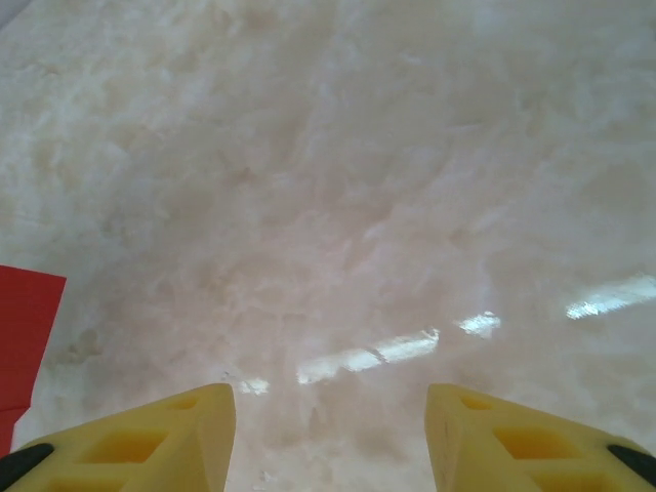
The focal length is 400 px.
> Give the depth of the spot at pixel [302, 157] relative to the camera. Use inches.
11.5 in
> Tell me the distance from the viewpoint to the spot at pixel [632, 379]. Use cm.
19.8 cm
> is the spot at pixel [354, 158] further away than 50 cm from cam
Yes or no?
No
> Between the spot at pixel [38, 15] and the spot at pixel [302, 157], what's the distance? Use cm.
43.3 cm
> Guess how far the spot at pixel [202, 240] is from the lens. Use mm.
316 mm
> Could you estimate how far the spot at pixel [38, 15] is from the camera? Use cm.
47.7 cm
